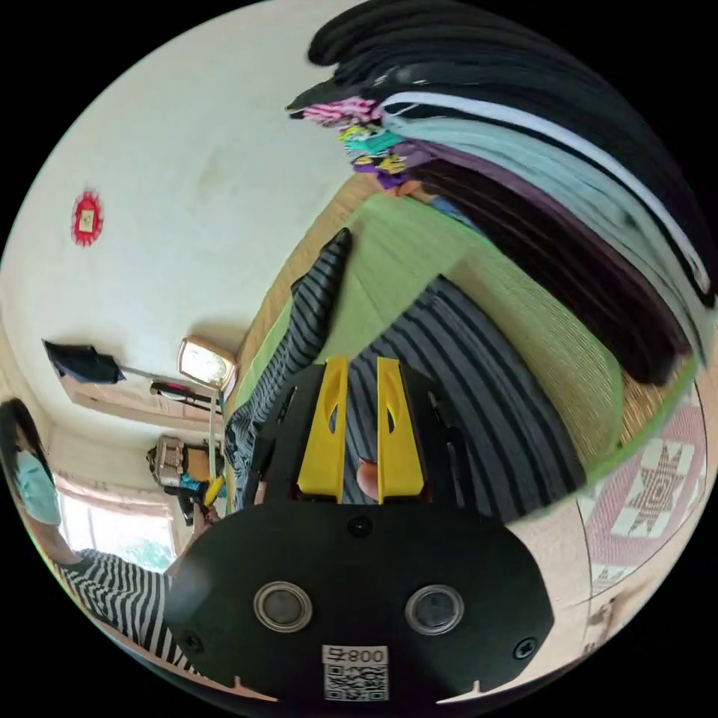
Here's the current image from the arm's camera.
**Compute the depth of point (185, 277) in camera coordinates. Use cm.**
60.9 cm

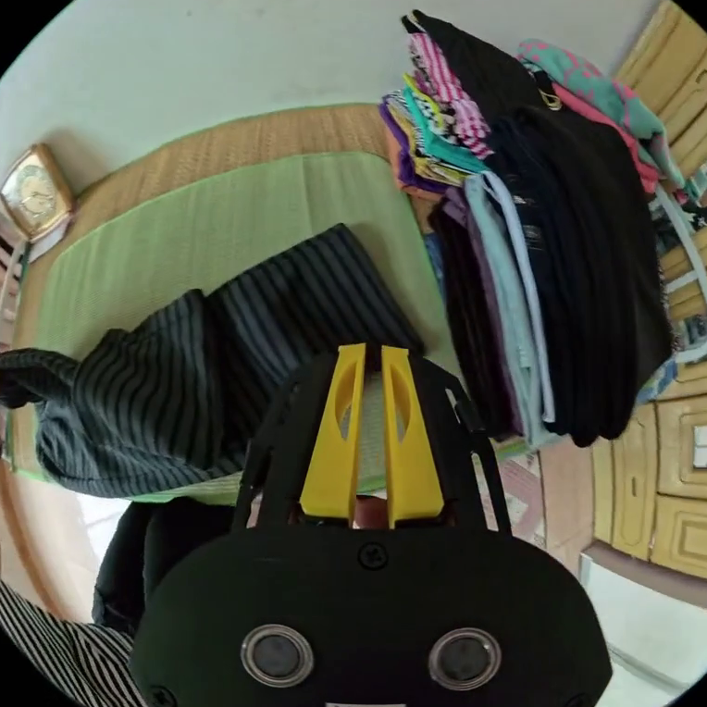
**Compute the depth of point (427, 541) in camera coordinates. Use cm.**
4.5 cm

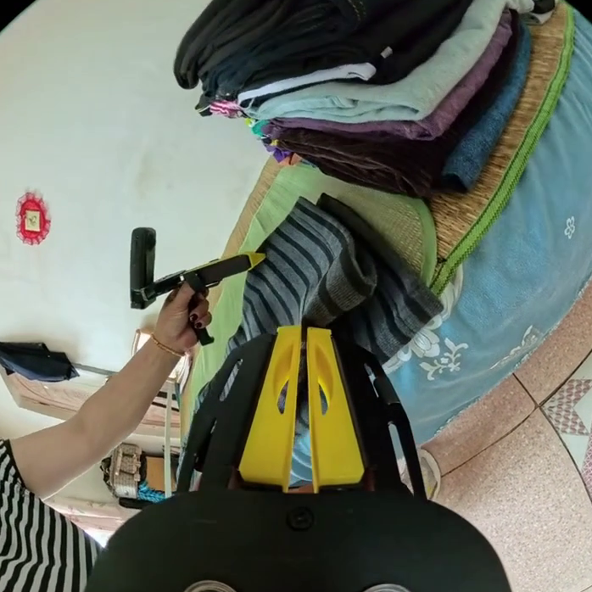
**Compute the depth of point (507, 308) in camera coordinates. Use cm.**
17.2 cm

